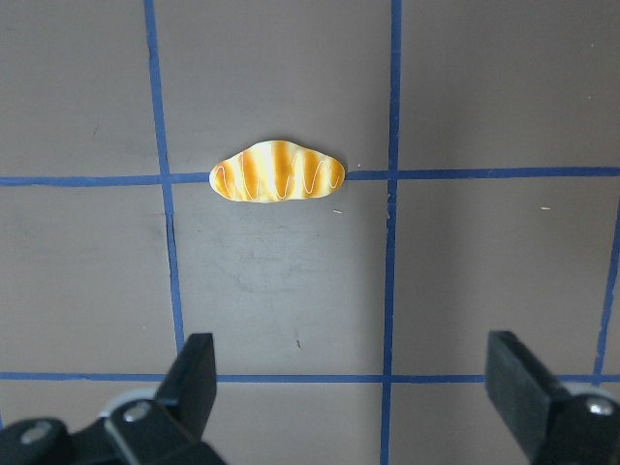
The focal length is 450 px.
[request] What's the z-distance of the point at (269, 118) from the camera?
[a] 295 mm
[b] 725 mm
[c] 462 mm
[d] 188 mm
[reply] [c]
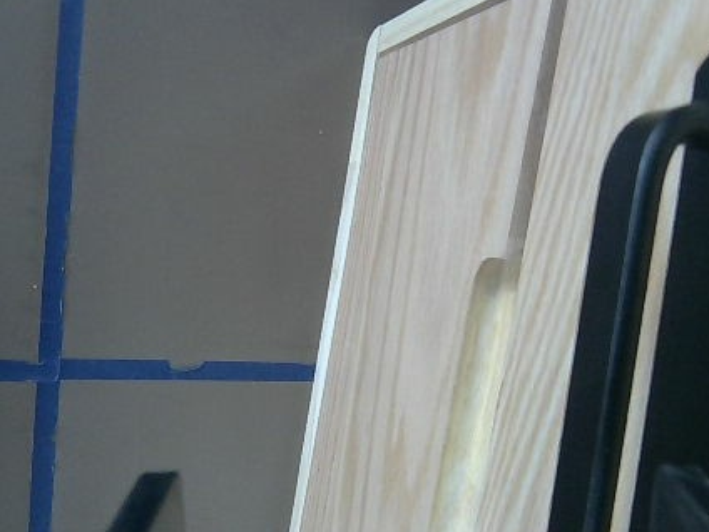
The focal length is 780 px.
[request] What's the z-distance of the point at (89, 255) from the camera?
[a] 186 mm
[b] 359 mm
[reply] [b]
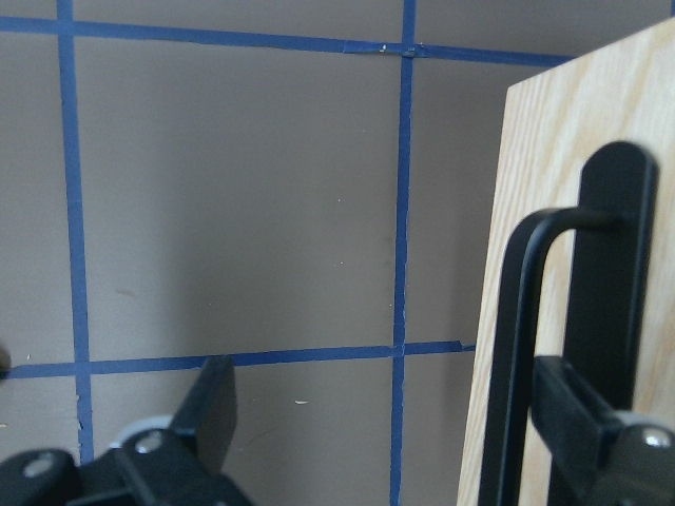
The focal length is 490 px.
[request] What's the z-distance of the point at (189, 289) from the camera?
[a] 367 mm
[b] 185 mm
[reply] [a]
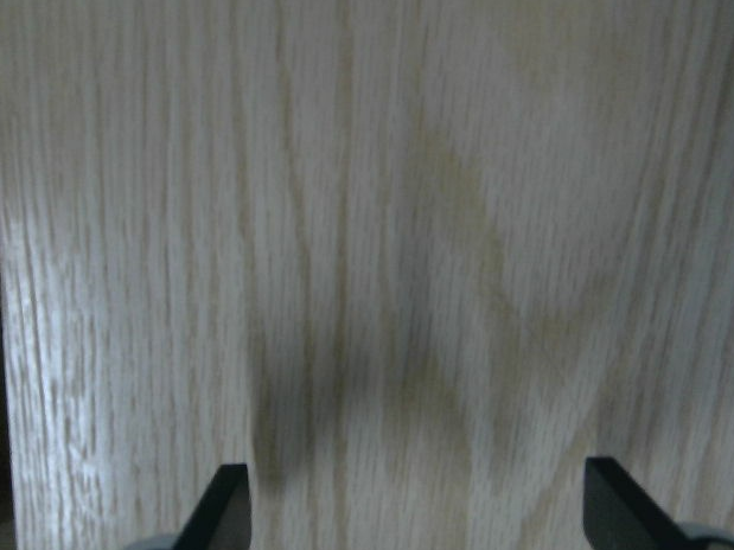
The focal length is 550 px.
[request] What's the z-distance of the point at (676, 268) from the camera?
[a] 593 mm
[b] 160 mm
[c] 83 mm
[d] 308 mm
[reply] [b]
